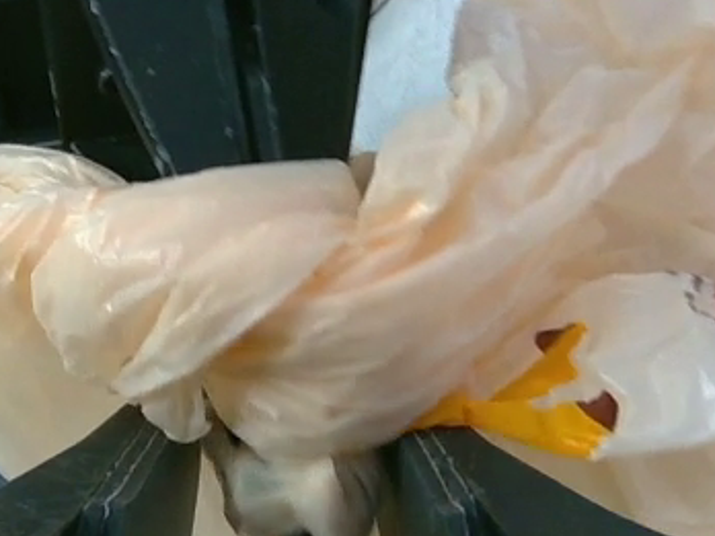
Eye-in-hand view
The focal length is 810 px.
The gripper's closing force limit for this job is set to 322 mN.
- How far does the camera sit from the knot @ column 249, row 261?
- Maybe 9.9 cm.
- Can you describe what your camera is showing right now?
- A pale, crinkled plastic bag fills most of the view, twisted and tied across the middle. Black gripper fingers reach in from the bottom, and a torn strip of yellow plastic sits beside a white piece on the right. Behind the bag there is a dark, scuffed surface and a lighter patch.
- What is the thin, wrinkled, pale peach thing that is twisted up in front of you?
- It is a plastic bag that has been tied in a knot.
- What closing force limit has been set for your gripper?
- The closing force limit is set to 322 mN.
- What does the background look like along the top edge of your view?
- There is a dark, scuffed, ridged surface on the left and a patch of pale, whitish surface beside it.
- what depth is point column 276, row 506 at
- It's 11.0 cm away.
